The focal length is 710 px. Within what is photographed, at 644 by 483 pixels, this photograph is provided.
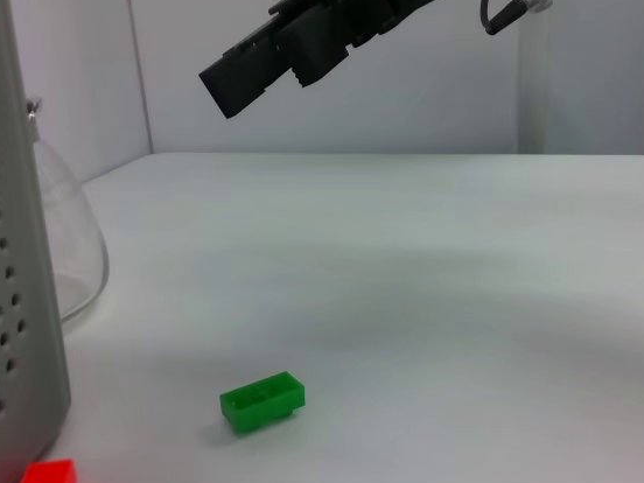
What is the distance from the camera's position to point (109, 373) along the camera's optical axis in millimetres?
333

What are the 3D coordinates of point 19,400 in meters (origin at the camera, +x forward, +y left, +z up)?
(0.246, 0.106, -0.056)

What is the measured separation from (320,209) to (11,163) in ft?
1.110

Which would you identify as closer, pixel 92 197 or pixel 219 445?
pixel 219 445

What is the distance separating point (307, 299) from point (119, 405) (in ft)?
0.421

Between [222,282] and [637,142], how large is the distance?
1.553 feet

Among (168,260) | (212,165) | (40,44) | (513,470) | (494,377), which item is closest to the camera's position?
(513,470)

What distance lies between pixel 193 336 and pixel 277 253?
11.9cm

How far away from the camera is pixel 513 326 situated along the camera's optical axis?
355mm

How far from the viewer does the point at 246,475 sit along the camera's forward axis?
10.11 inches

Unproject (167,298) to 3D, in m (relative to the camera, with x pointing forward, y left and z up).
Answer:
(0.413, 0.091, -0.033)

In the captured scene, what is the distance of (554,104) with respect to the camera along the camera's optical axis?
0.709 m

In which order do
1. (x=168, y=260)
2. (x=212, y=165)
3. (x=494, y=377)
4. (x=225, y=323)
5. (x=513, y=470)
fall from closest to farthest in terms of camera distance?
(x=513, y=470)
(x=494, y=377)
(x=225, y=323)
(x=168, y=260)
(x=212, y=165)

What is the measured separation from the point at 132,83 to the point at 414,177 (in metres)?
0.331

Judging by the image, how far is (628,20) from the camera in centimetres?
67.4

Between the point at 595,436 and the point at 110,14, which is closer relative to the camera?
the point at 595,436

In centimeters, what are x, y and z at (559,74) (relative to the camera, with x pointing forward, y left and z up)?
(69.8, -22.6, 16.0)

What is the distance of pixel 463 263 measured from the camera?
0.435 meters

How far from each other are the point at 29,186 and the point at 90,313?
6.45 inches

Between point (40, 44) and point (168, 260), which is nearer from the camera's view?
point (168, 260)

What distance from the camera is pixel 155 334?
36.9 centimetres

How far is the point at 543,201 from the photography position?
540 mm

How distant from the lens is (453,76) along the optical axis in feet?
2.342
